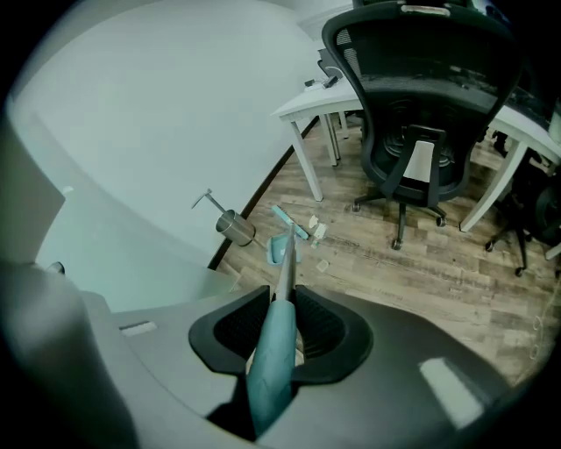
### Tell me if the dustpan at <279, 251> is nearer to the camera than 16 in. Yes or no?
no

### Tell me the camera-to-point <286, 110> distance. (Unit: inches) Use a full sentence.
Measured from the camera, point <286, 110> is 20.4 in away.

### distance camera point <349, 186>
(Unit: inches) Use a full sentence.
In this image, the depth of point <349, 186> is roughly 40.7 in.

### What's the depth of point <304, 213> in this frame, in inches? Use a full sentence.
Point <304, 213> is at a depth of 42.9 in.

